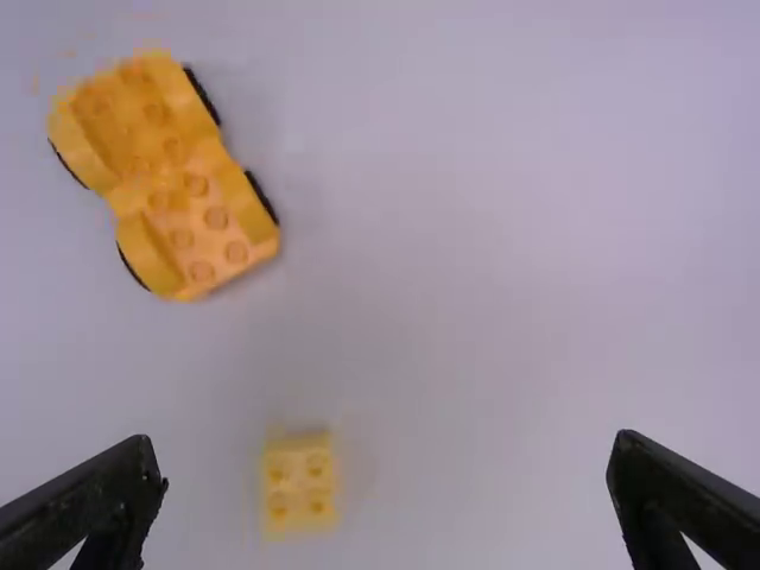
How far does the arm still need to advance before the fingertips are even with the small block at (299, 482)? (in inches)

2.8 inches.

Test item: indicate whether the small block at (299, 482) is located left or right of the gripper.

Left.

